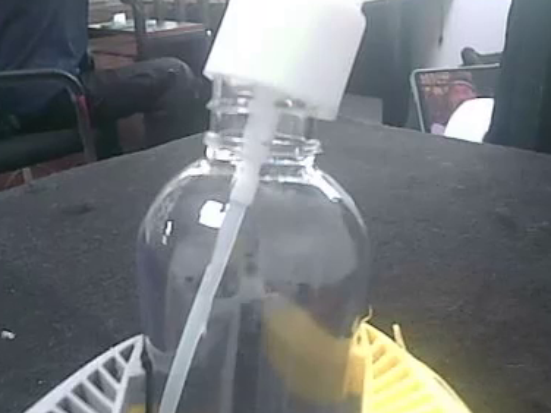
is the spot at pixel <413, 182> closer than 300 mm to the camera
nope
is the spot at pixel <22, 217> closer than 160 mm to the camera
nope
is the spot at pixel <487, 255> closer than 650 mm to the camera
yep
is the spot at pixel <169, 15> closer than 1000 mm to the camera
nope
